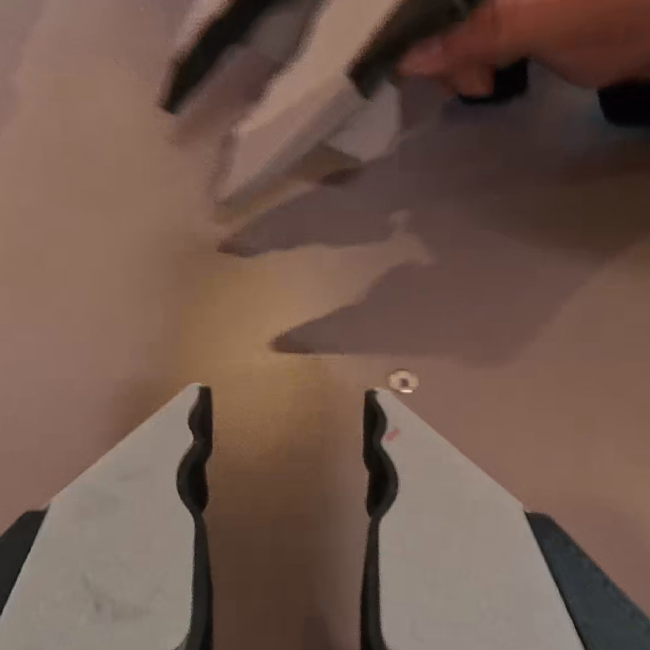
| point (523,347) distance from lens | 28 centimetres. |
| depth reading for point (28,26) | 39 centimetres. |
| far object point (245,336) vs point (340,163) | Point (340,163). |
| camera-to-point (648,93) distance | 29 centimetres. |
